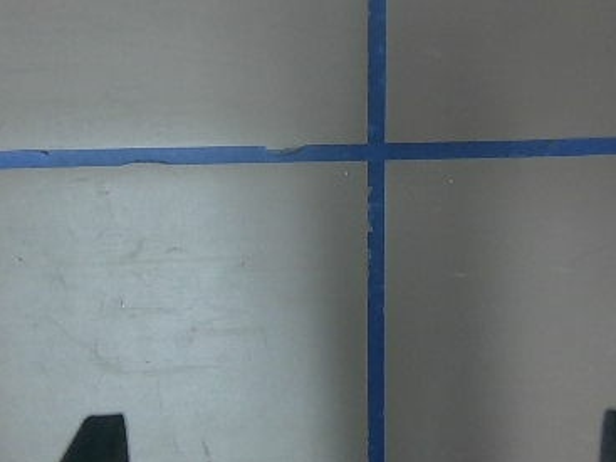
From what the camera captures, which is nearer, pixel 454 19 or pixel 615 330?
pixel 454 19

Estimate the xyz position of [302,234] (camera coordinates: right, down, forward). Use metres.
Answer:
(-0.003, 0.002, 0.455)

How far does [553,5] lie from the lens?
435 millimetres

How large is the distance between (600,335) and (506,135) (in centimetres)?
13.5

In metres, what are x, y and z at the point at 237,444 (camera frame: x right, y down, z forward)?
(-0.043, 0.130, 0.478)

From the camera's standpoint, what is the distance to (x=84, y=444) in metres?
0.13

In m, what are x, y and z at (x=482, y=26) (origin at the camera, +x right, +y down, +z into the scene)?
(0.097, -0.114, 0.436)

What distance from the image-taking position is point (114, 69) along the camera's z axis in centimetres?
43.5

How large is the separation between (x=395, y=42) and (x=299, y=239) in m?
0.12

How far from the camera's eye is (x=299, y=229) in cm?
45.5

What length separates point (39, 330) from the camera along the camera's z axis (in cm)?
46.2

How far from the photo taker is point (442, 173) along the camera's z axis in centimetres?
45.1

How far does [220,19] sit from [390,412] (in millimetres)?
251

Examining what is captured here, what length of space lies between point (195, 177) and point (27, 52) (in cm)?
11.4

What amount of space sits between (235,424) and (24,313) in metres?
0.14

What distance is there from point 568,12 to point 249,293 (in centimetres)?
23.9

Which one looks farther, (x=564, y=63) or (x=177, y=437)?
(x=177, y=437)

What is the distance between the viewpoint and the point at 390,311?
465mm

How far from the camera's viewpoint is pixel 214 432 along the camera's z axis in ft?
1.56

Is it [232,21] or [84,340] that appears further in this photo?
[84,340]

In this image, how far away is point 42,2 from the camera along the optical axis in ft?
1.40
